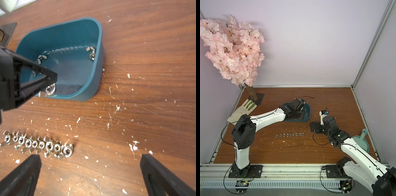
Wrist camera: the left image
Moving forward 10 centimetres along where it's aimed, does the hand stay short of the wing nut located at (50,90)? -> Yes
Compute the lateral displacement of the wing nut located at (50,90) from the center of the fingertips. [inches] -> 3 inches to the left
